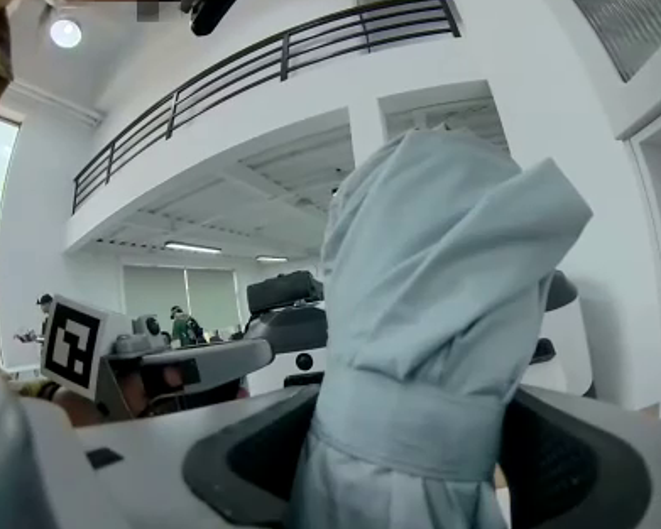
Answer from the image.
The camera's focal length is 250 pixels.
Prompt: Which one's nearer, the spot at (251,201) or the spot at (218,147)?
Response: the spot at (218,147)

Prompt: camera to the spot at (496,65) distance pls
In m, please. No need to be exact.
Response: 1.0 meters

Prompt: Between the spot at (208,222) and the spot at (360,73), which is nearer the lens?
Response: the spot at (360,73)

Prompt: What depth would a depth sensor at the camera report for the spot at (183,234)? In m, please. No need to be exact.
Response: 4.3 meters

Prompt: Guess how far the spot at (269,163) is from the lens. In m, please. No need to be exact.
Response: 2.7 meters

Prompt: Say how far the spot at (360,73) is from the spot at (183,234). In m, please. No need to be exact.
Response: 3.8 meters

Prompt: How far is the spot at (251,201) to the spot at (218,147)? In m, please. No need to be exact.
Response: 1.6 meters

